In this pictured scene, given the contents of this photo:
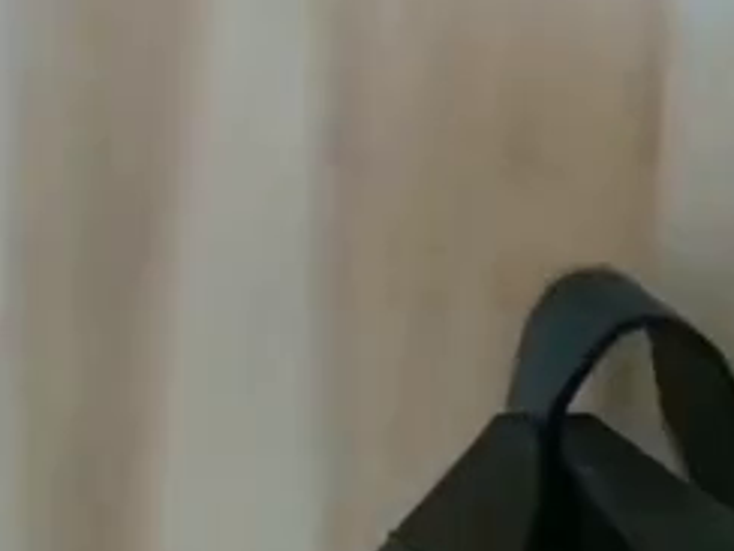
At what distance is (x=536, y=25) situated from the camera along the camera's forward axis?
0.122m

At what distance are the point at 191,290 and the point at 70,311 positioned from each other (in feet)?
0.056

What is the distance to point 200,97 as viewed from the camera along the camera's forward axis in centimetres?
12.9

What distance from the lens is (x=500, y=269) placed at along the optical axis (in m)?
0.128

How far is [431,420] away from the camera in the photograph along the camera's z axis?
0.133 metres

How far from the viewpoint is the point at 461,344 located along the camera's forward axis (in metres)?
0.130

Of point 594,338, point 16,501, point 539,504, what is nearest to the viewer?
point 539,504

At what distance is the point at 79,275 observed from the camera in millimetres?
135

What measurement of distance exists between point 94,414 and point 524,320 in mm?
61

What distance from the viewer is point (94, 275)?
0.135m

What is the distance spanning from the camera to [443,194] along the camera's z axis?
12.7cm

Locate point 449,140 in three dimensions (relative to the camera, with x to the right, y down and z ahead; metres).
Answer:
(0.011, -0.018, 0.126)

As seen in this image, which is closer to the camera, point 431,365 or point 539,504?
point 539,504

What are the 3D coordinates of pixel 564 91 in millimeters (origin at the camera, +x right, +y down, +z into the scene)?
(25, -23, 123)

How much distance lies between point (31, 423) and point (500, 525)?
86 millimetres

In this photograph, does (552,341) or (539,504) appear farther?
(552,341)

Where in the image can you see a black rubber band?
[645, 359]

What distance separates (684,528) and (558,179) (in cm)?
6.1
